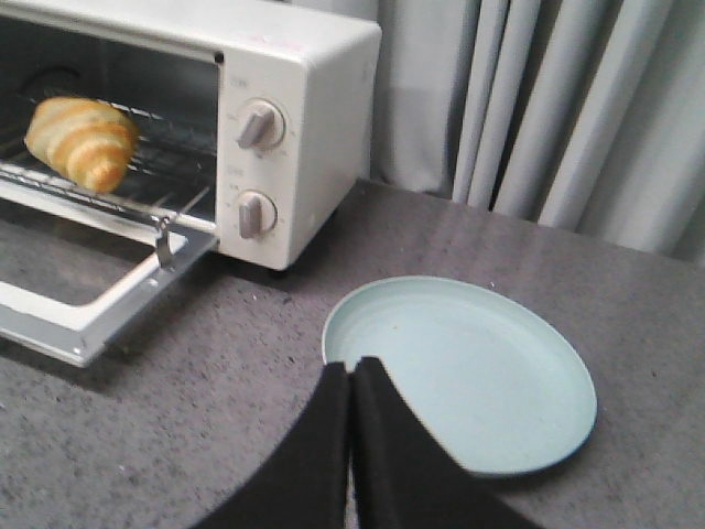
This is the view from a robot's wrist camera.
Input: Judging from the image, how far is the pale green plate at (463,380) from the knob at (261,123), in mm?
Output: Around 244 millimetres, point to point.
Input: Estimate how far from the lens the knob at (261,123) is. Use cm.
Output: About 39.2 centimetres from the camera.
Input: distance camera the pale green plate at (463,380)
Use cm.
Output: Roughly 41.4 centimetres from the viewpoint.
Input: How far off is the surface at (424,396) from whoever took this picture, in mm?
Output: Depth: 394 millimetres.
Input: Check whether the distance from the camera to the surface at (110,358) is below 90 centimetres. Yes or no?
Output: Yes.
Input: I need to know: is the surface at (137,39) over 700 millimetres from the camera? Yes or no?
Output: No.
